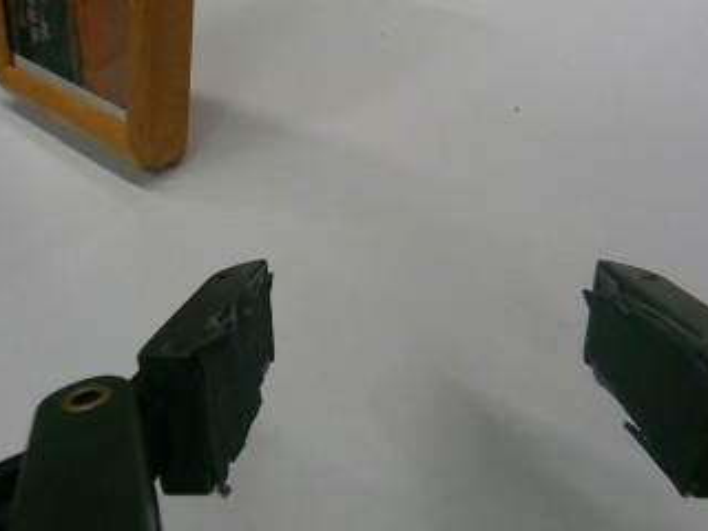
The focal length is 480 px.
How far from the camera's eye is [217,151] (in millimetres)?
213

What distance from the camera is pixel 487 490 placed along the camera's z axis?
0.393ft

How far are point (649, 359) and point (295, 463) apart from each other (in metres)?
0.091

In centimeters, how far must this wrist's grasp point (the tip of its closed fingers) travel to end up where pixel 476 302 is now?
4.8

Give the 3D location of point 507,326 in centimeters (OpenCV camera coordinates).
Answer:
(4.8, 1.9, 14.7)

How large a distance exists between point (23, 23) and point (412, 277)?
206mm

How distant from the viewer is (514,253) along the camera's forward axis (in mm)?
165

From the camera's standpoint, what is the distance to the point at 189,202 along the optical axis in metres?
0.194

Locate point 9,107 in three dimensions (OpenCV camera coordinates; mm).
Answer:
(-169, -78, 248)

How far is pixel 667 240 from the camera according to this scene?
0.534ft

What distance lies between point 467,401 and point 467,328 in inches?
0.94

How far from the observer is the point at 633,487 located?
0.116 metres

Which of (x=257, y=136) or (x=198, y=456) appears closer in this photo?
(x=198, y=456)

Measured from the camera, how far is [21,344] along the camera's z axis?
0.159 meters

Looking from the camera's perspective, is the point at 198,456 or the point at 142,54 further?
the point at 142,54

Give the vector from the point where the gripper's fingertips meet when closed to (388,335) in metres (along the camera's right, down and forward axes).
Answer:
(-0.006, 0.015, 0.038)

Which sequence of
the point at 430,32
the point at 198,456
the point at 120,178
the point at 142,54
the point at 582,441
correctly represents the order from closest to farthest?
the point at 198,456
the point at 582,441
the point at 142,54
the point at 120,178
the point at 430,32

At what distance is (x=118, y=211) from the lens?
19.4 cm

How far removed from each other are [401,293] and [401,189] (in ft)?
0.163

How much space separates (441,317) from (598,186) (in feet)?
0.290

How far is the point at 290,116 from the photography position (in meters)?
0.226

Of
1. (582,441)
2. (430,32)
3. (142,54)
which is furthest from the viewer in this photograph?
(430,32)

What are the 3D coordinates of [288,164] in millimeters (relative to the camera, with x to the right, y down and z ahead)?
(-27, -42, 204)

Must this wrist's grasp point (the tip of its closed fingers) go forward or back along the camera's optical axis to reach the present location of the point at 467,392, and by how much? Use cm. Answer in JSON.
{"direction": "forward", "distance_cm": 2.4}

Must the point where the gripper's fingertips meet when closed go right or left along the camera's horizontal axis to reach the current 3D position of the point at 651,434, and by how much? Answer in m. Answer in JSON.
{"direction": "right", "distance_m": 0.031}

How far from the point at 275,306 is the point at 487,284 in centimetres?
7.1

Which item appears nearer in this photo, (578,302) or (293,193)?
(578,302)
